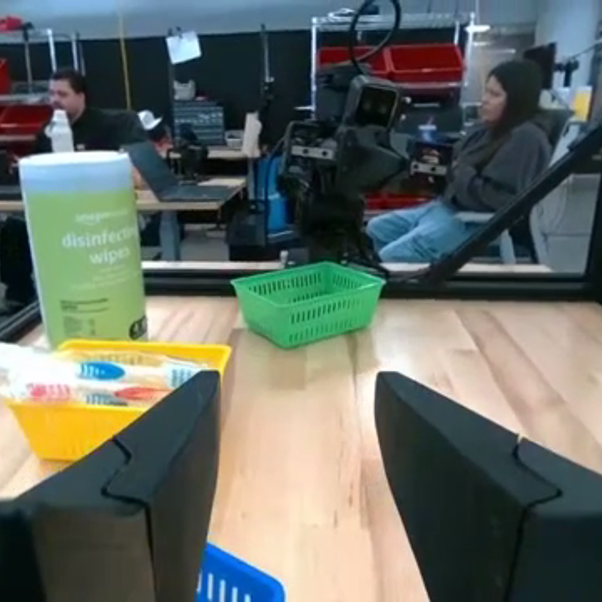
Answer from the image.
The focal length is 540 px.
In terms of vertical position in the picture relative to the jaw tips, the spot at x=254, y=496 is further down.
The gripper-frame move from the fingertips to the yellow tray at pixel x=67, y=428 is 15 cm to the left, 17 cm down and 26 cm forward.
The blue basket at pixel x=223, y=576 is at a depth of 24 cm.
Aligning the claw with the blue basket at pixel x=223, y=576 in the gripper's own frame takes 2 cm to the left and 14 cm down.
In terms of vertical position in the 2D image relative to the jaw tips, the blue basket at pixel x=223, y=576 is further down.
